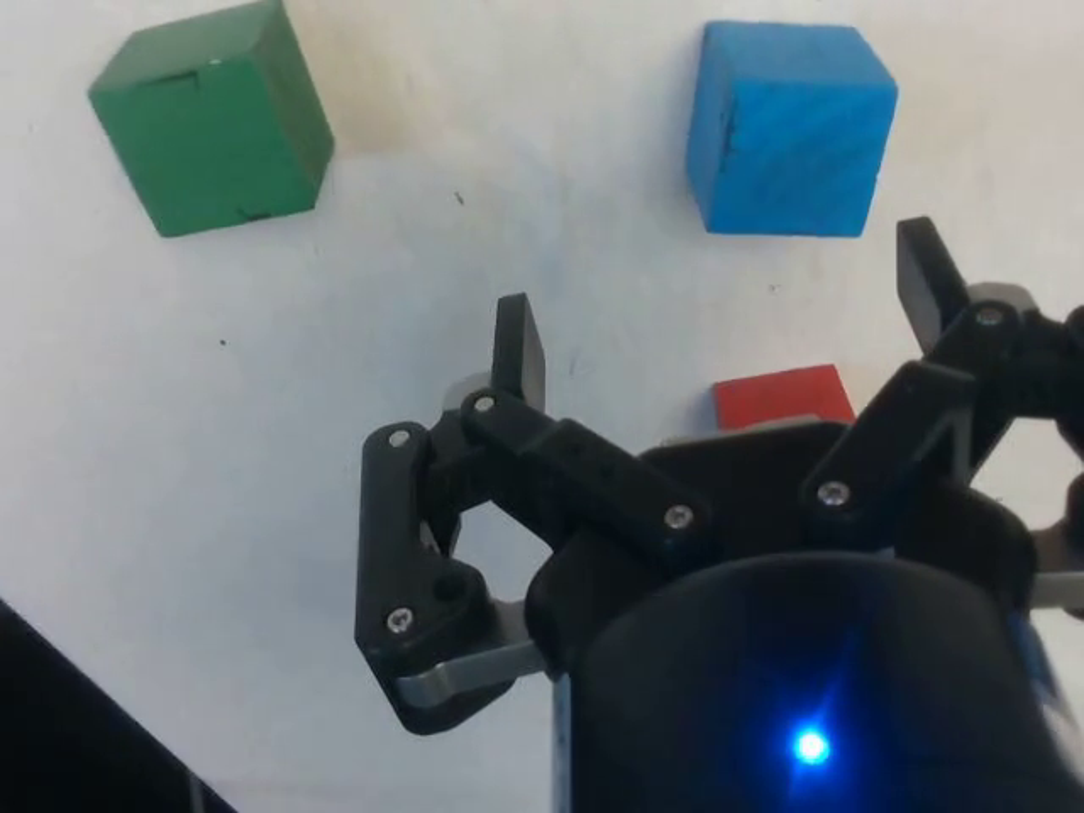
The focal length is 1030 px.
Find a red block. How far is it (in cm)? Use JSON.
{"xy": [783, 397], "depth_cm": 40.7}
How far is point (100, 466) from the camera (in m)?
0.444
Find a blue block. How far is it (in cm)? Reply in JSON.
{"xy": [790, 127], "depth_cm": 29.9}
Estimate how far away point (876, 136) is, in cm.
30.1
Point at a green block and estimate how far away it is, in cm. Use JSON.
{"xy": [210, 117], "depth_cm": 29.6}
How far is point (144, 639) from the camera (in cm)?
51.6
